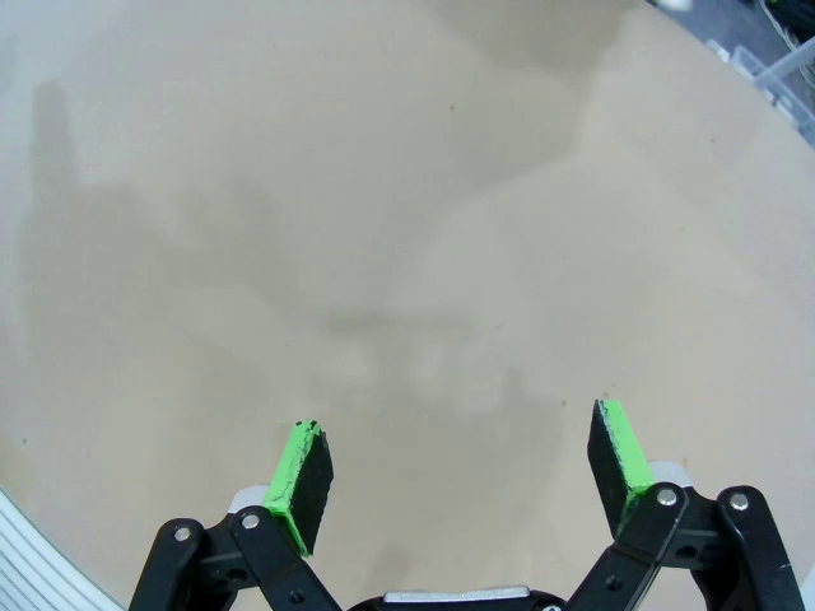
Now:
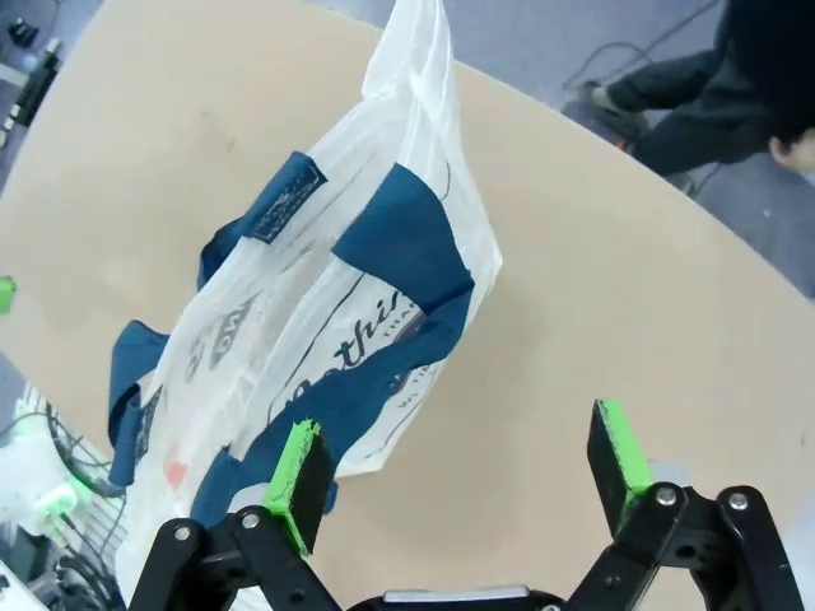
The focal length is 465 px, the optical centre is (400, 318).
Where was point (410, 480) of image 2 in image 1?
[255, 299]
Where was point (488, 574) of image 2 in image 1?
[382, 497]
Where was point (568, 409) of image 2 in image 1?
[523, 197]
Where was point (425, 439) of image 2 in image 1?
[288, 230]
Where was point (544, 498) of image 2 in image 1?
[486, 346]
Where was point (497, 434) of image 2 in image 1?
[405, 226]
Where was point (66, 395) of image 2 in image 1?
out of view
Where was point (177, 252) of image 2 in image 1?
[53, 41]
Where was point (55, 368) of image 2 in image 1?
out of view
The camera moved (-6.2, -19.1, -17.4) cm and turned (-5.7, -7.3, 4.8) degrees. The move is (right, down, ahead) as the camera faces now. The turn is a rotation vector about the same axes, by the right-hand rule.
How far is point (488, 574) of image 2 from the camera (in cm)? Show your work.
In image 1: (382, 497)
Lens distortion: too large to triangulate
Estimated depth ≈ 42.6 cm
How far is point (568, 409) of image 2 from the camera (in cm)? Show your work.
In image 1: (523, 197)
Lens distortion: too large to triangulate
Estimated depth ≈ 41.9 cm
